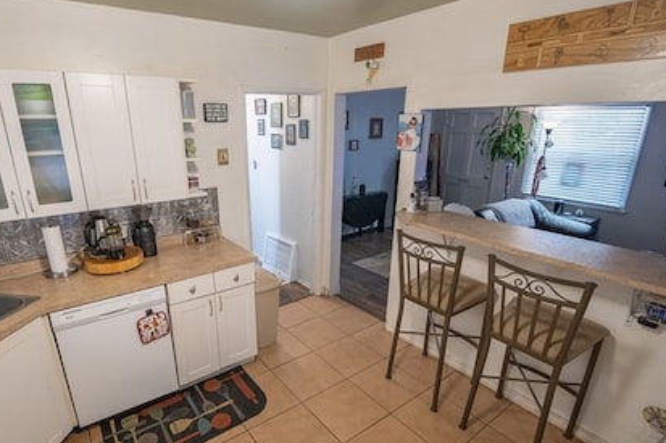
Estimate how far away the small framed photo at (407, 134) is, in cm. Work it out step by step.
Endpoints: (410, 113), (407, 151)
Real size ≈ 28.4 cm
Size in the image = √((410 - 407)² + (151 - 113)²) = 38 px
Focal length ≈ 360 px
Depth = focal length × real size / size in the image = 360 × 28.4 / 38 = 269.1 cm
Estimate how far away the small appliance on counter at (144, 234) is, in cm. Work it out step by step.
Endpoints: (137, 206), (147, 257)
Real size ≈ 35.5 cm
Size in the image = √((147 - 137)² + (257 - 206)²) = 52 px
Depth = focal length × real size / size in the image = 360 × 35.5 / 52 = 245.8 cm
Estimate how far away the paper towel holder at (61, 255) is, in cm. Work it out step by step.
Endpoints: (54, 225), (66, 278)
Real size ≈ 31.8 cm
Size in the image = √((66 - 54)² + (278 - 225)²) = 54 px
Depth = focal length × real size / size in the image = 360 × 31.8 / 54 = 212.0 cm
